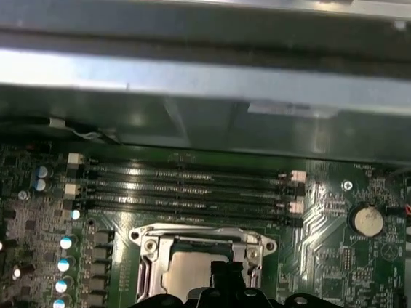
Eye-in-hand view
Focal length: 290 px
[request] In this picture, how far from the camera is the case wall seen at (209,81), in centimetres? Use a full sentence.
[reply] The depth of the case wall seen at (209,81) is 5.8 cm.
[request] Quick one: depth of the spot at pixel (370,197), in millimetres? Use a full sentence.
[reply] The spot at pixel (370,197) lies at roughly 201 mm from the camera.
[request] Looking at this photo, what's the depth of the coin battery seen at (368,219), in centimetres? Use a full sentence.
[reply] In this image, the depth of the coin battery seen at (368,219) is roughly 19.4 cm.
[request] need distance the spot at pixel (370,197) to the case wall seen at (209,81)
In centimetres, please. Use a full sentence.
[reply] Measured in 3D, the distance from the spot at pixel (370,197) to the case wall seen at (209,81) is 19.0 cm.
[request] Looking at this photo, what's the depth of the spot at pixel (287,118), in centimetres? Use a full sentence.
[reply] The spot at pixel (287,118) lies at roughly 11.2 cm from the camera.
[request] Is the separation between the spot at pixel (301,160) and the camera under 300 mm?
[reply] yes
